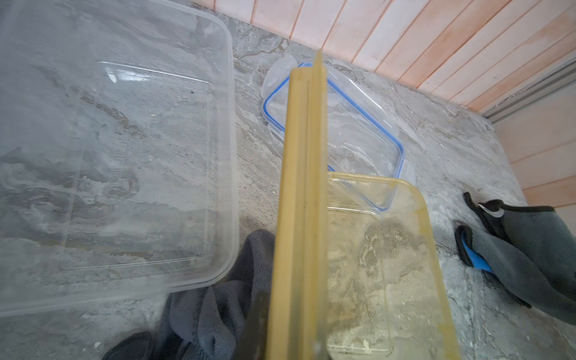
Question: What is the separation between the fingertips and the amber lunch box @ (380, 264) in centimeters? No need to be exact. Number only.
Answer: 22

